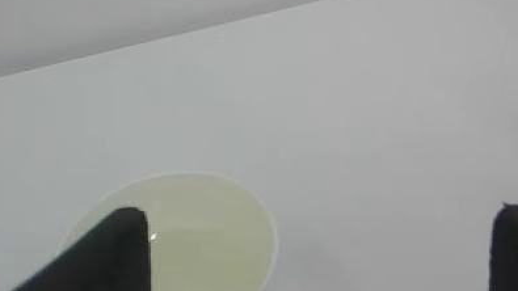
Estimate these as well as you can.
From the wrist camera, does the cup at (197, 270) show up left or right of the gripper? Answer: left
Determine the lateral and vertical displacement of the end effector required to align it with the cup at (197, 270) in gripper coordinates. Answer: 0.046 m to the left; 0.080 m down
